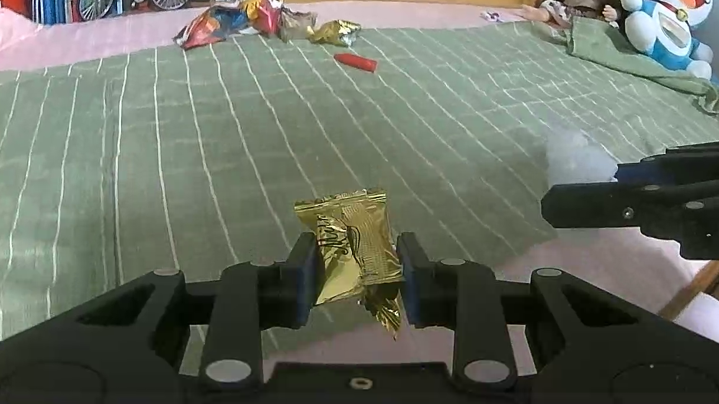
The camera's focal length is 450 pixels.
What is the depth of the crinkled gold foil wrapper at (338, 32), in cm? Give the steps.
True span ≈ 5.2 cm
Edge pixels: (314, 29), (358, 35)
Span in the image = √((358 − 314)² + (35 − 29)²) = 44 px
Distance from the camera = focal length × true span ÷ span in the image = 450 × 5.2 ÷ 44 = 53.2 cm
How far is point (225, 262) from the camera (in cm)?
21.4
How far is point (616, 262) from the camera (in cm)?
24.6
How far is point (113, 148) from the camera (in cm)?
27.4
